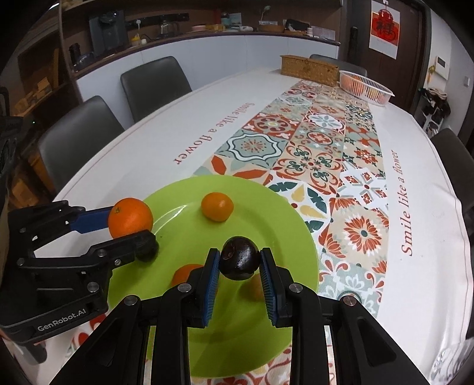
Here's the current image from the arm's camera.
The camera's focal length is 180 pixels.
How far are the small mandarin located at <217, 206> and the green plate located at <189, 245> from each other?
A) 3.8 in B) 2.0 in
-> B)
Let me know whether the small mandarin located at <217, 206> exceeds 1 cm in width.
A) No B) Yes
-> B)
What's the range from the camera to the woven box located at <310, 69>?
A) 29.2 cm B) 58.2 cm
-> B)
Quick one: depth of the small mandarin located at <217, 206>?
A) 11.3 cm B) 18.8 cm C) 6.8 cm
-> B)
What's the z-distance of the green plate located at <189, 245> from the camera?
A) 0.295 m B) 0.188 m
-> B)
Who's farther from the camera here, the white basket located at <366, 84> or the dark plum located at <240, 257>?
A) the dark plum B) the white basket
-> B)
